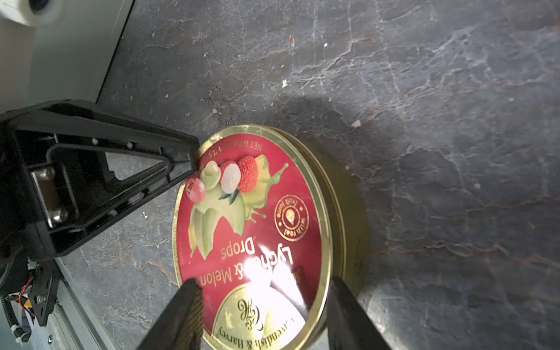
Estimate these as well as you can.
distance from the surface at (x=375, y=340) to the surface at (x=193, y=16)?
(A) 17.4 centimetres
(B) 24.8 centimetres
B
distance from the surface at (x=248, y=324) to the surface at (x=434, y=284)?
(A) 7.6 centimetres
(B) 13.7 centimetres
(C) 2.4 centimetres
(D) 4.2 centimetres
A
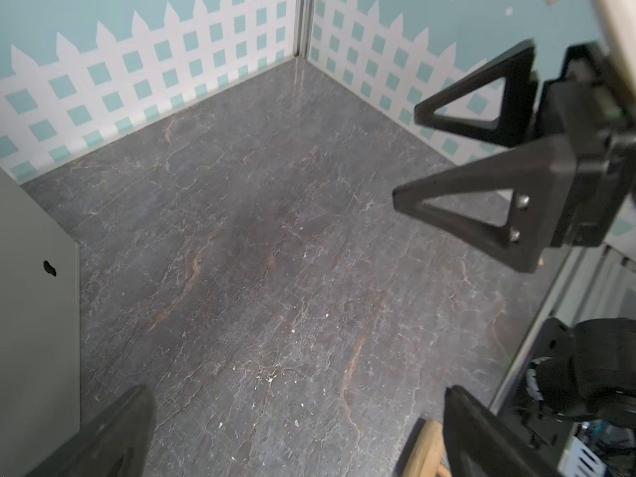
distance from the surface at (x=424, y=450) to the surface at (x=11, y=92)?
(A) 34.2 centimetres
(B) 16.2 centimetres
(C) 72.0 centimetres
C
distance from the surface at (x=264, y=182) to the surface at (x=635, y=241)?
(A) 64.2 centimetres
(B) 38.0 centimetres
A
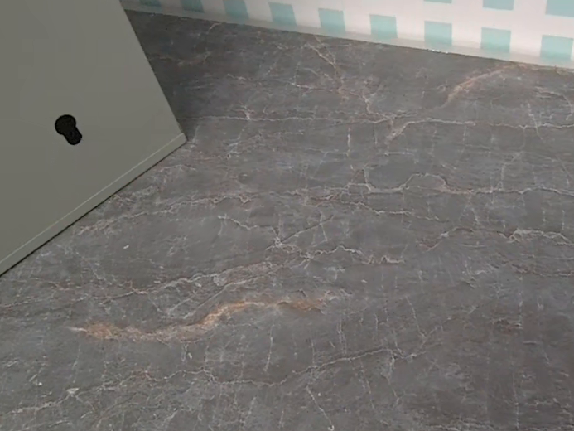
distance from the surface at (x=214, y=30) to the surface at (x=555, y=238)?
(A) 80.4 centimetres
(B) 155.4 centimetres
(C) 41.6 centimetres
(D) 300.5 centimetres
C
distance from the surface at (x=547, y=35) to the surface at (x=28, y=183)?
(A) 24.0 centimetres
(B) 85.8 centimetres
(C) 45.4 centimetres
C
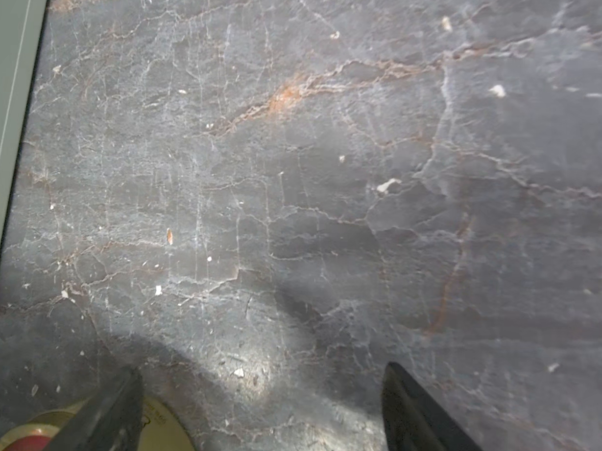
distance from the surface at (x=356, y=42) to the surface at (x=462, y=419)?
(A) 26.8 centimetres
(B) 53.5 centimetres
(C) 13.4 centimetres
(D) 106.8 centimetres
C
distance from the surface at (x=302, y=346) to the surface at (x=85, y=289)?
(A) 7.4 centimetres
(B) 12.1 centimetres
B
